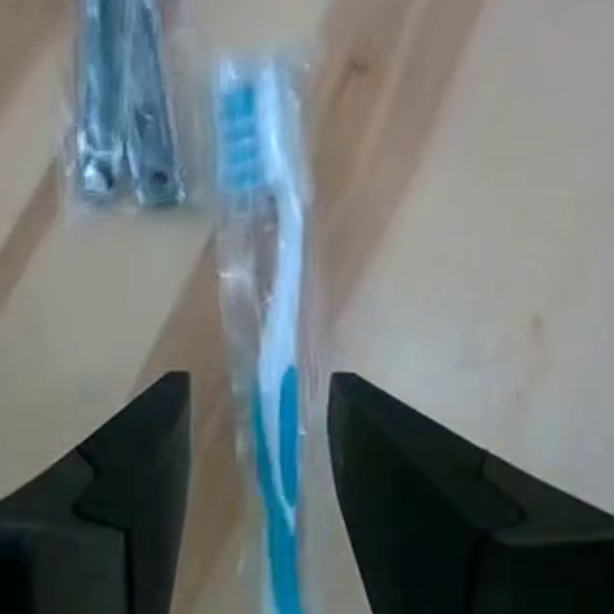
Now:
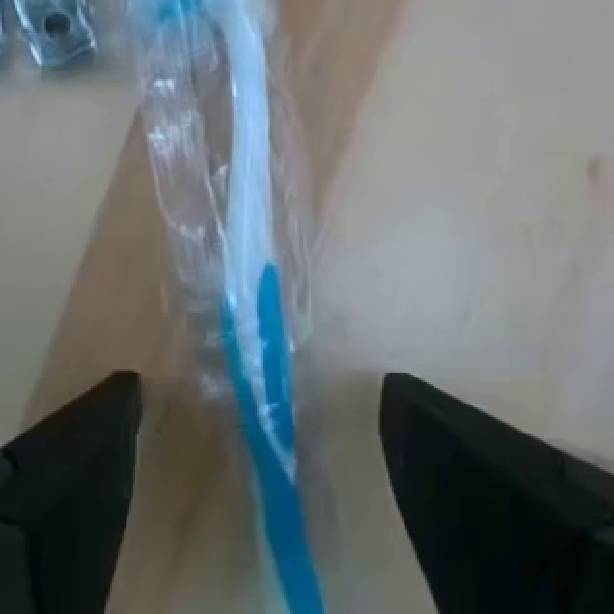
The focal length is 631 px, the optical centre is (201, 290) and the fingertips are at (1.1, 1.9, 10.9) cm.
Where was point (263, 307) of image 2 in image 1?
[285, 396]
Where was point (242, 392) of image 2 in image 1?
[263, 455]
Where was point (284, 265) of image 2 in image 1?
[302, 366]
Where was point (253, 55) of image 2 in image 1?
[297, 222]
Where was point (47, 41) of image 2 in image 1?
[150, 188]
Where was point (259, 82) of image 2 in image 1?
[299, 240]
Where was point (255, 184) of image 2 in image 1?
[289, 311]
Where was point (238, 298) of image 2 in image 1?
[267, 387]
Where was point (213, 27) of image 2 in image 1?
[270, 199]
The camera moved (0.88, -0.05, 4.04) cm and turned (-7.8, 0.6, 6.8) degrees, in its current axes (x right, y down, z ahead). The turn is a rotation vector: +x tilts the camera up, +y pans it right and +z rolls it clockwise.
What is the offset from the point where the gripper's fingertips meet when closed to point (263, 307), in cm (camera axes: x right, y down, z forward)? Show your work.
Match in image 1: (285, 396)
Lens distortion: small
With the camera's turn undone = (285, 396) rotated by (7.8, -0.6, -6.8) degrees = (284, 299)
Parallax in x = 284 - 263 = 21 px
Pixels from centre = 284 - 201 = 83 px
Depth = (focal length × move right - pixels from centre × move ahead) / parallax = (631 × 0.88 - 83 × 4.04) / 21 = (555.28 - 335.32) / 21 = 219.96 / 21 = 10.5 cm
Right of the camera = (x - centre x) × depth / focal length = (263 - 201) × 10.5 / 631 = 1.0 cm
Down from the camera = (y - centre y) × depth / focal length = (307 - 290) × 10.5 / 631 = 0.3 cm
Offset = (right, down, depth) - fingertips = (1.0, 0.3, 10.5) - (1.1, 1.9, 10.9) = (-0.1, -1.6, -0.4) cm
Is that point where the fingertips would close? maybe
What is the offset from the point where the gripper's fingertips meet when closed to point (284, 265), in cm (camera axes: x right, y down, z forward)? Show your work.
Match in image 1: (302, 366)
Lens distortion: small
With the camera's turn undone = (302, 366) rotated by (7.8, -0.6, -6.8) degrees = (298, 268)
Parallax in x = 298 - 284 = 14 px
Pixels from centre = 298 - 201 = 97 px
Depth = (focal length × move right - pixels from centre × move ahead) / parallax = (631 × 0.88 - 97 × 4.04) / 14 = (555.28 - 391.88) / 14 = 163.4 / 14 = 11.7 cm
Right of the camera = (x - centre x) × depth / focal length = (284 - 201) × 11.7 / 631 = 1.5 cm
Down from the camera = (y - centre y) × depth / focal length = (265 - 290) × 11.7 / 631 = -0.5 cm
Offset = (right, down, depth) - fingertips = (1.5, -0.5, 11.7) - (1.1, 1.9, 10.9) = (0.4, -2.4, 0.8) cm
Is that point where the fingertips would close? no
